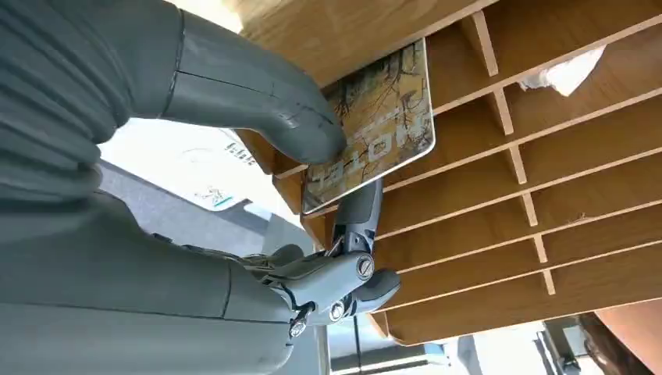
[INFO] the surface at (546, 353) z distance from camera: 191.4in
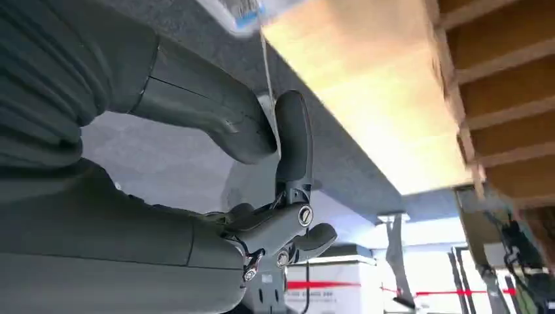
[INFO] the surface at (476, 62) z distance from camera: 4.6in
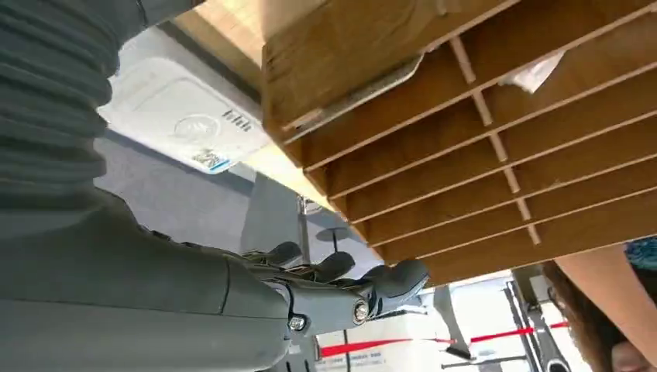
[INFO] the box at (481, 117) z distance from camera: 6.5in
